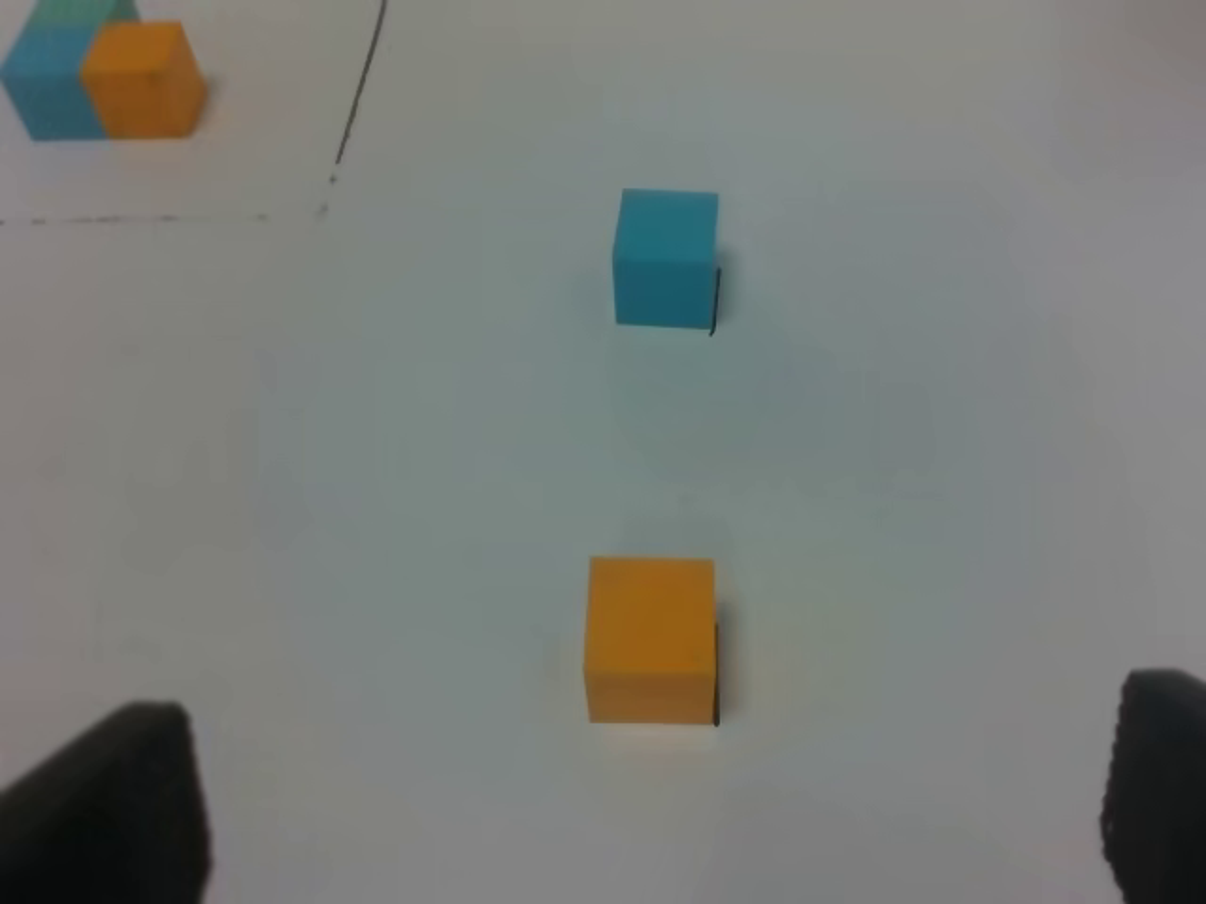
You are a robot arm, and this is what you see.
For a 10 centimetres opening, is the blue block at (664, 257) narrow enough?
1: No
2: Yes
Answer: 2
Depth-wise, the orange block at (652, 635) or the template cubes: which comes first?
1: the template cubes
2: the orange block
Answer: 2
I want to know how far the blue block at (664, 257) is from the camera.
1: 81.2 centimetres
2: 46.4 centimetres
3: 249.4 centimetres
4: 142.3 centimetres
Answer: 2
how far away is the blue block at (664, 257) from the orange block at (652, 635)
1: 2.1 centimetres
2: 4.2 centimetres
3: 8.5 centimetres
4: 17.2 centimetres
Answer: 4
